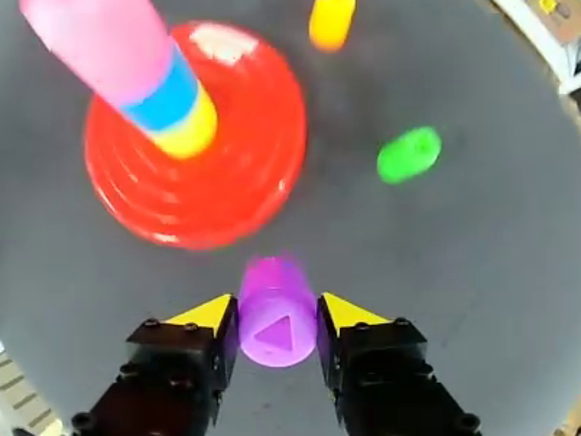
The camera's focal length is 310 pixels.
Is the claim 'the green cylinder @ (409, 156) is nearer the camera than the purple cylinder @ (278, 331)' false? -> yes
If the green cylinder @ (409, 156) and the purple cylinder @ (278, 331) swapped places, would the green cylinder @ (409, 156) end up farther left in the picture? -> yes
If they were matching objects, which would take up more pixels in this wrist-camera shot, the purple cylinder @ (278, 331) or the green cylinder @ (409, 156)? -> the purple cylinder
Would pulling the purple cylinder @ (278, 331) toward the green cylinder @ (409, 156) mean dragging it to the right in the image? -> yes
